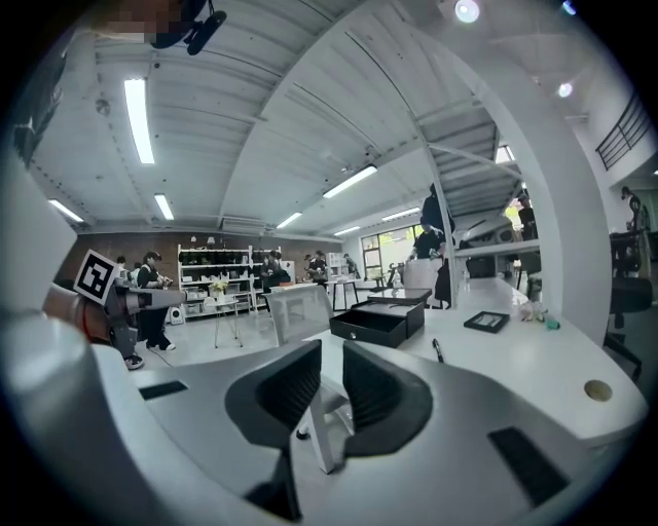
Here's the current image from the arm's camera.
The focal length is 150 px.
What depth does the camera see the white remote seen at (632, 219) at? Not in this picture
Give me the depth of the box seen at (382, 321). 0.51 metres
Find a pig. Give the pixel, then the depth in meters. Not found
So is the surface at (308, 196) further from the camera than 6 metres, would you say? No
